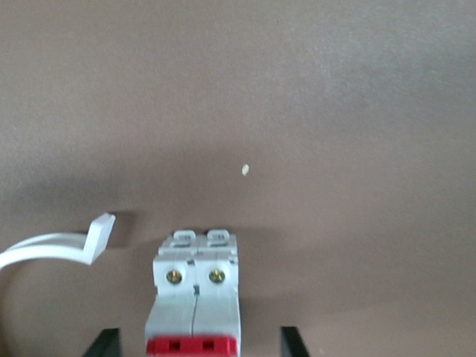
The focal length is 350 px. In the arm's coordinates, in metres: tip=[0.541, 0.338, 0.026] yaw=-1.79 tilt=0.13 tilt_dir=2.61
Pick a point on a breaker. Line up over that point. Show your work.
Breaker: pixel (197, 343)
Going straight down, the gripper lands at: (200, 339)
Error right in the image ≈ 0.002 m
Error up in the image ≈ 0.022 m
Image right, in the arm's axes = (cos(yaw), sin(yaw)) = (cos(-1.79), sin(-1.79)) = (-0.217, -0.976)
Image up, in the arm's axes = (-sin(yaw), cos(yaw)) = (0.976, -0.217)
Move = error right * image right + error up * image up = 0.002 * (-0.217, -0.976) + 0.022 * (0.976, -0.217) = (0.021, -0.007) m
Goal = tip + move = (0.541, 0.338) + (0.021, -0.007) = (0.562, 0.331) m
Distance to move = sqrt(0.021^2 + (-0.007)^2) = 0.022 m
Lined up already (within 0.02 m)? 0.022 >= 0.02, so no
